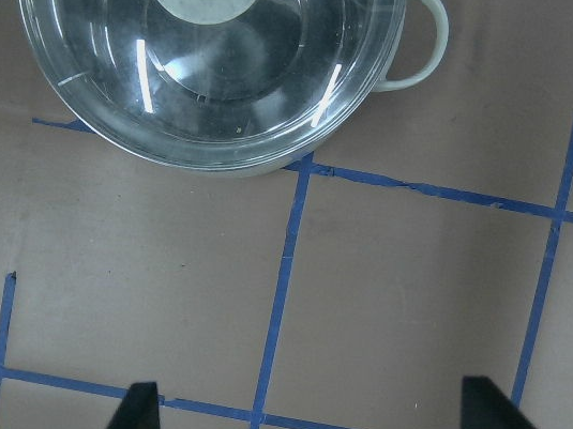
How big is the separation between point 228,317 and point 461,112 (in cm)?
28.1

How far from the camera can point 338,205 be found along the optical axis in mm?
455

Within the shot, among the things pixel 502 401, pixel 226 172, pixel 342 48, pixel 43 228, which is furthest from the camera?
pixel 43 228

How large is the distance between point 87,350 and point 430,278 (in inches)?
12.74

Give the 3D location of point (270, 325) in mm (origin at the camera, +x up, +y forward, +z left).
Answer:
(-103, 462, 15)

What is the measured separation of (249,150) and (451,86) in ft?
0.74

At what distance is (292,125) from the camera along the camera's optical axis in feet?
1.07

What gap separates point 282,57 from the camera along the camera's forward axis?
408 mm

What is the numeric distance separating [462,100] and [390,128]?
0.227ft

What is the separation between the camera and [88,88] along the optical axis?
31.9 cm

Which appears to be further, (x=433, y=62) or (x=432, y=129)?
(x=432, y=129)

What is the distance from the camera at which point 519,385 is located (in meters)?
0.48

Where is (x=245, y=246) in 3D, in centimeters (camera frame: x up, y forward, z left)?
(-2.9, 45.5, 3.7)

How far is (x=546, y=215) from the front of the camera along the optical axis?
46.4 cm

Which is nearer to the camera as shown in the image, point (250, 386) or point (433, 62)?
point (433, 62)

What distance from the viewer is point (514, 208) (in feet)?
1.52

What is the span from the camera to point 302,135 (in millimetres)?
322
